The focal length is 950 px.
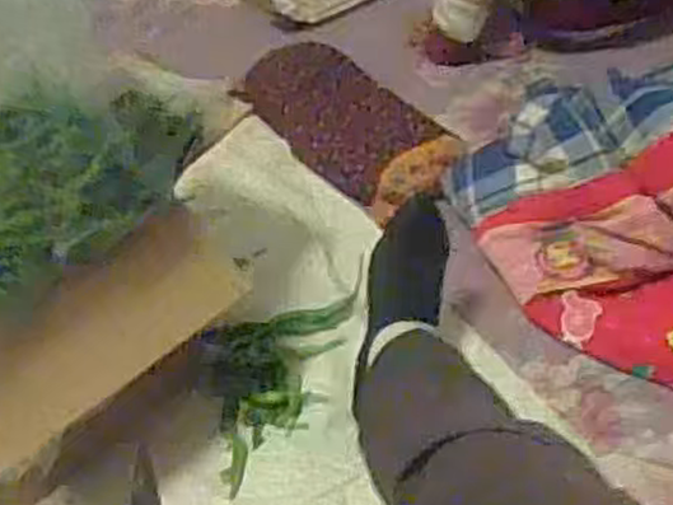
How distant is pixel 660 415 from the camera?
73.1 centimetres

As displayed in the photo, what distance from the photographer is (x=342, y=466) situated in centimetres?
72.8

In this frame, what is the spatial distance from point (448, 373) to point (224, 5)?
2.900ft

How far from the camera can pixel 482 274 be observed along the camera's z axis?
857 mm

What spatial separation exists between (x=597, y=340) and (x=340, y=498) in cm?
26.1

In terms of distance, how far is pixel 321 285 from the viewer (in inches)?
35.29

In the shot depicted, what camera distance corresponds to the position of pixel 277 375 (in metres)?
0.808

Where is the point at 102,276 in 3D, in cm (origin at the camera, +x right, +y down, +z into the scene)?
(-15.8, 1.7, 65.2)

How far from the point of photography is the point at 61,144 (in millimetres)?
651

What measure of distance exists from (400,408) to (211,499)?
160mm

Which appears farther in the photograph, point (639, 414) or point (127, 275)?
point (639, 414)

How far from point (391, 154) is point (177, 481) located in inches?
16.48

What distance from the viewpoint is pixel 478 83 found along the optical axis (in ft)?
3.867

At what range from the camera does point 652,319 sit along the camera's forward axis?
791 millimetres

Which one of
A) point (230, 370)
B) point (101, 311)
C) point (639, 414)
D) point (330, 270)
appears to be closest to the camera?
point (101, 311)

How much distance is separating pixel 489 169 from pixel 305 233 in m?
0.192

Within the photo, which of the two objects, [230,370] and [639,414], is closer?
[639,414]

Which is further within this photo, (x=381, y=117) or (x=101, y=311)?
(x=381, y=117)

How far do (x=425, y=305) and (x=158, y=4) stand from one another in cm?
83.7

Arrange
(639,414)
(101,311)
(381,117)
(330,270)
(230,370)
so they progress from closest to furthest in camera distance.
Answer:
(101,311), (639,414), (230,370), (330,270), (381,117)

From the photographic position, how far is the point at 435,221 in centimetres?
76.2

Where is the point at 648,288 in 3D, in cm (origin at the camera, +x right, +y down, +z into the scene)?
(27.0, 3.1, 81.1)

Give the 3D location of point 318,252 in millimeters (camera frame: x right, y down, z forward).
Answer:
(-17, 1, 933)
